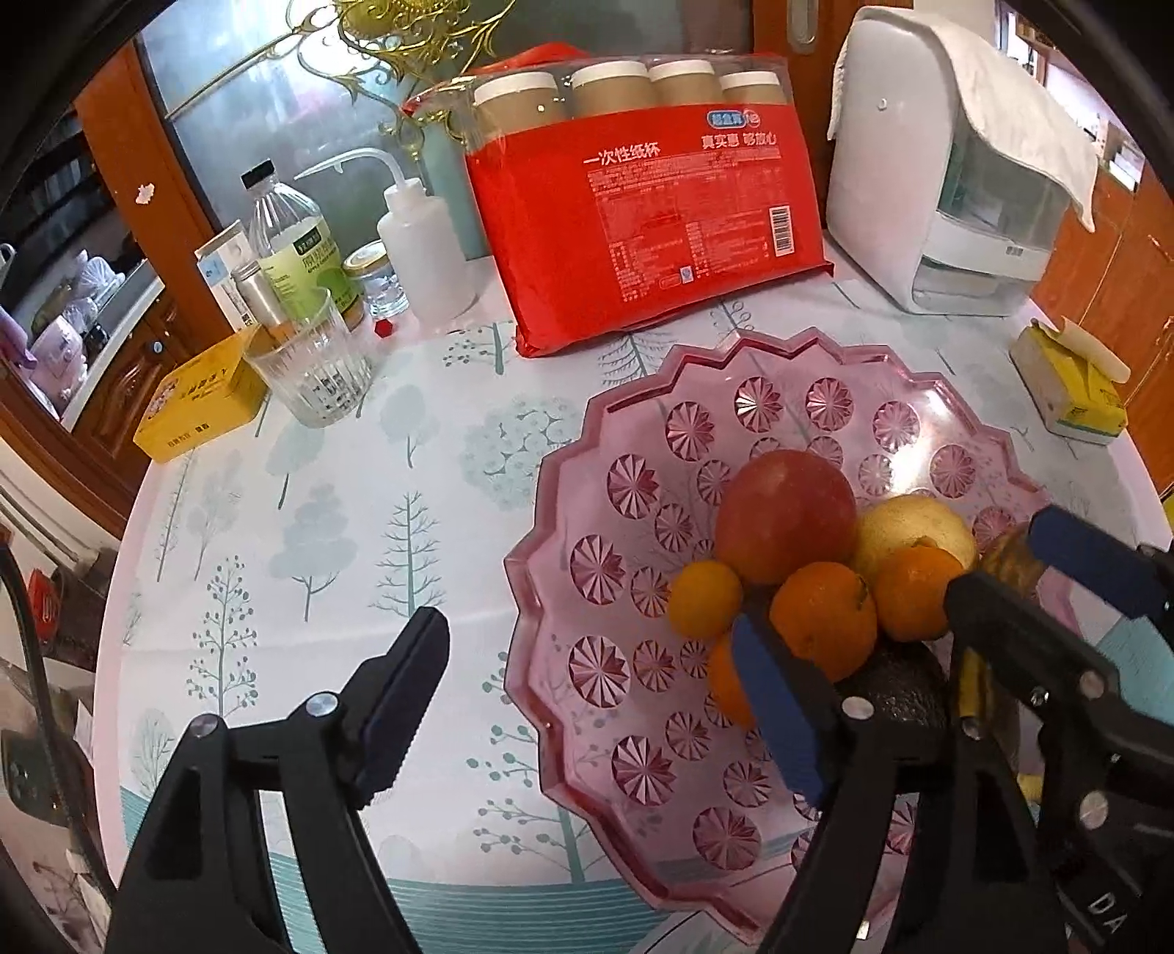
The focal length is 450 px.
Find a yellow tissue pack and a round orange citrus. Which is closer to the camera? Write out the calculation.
Yellow tissue pack: pixel (210, 395), depth ≈ 30.0 cm
Round orange citrus: pixel (706, 591), depth ≈ 17.5 cm
Depths: 17.5 < 30.0
Closer: round orange citrus
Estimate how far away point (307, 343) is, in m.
0.262
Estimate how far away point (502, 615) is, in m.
0.225
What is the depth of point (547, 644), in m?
0.153
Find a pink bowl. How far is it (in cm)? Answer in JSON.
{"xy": [682, 796], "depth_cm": 13.7}
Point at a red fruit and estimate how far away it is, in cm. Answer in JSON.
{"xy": [789, 508], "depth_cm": 16.7}
